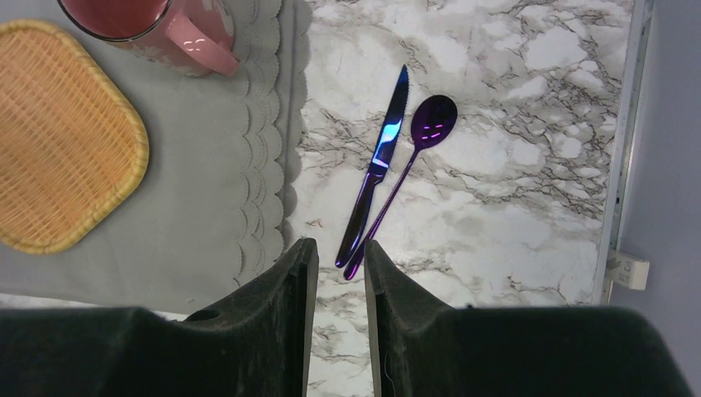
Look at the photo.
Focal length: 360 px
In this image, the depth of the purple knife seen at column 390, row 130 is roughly thirty-six centimetres.
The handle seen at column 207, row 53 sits nineteen centimetres from the gripper's fingertips.
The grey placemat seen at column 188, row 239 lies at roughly thirty-eight centimetres from the camera.
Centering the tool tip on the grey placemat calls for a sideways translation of seventeen centimetres to the left.
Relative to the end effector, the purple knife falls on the right.
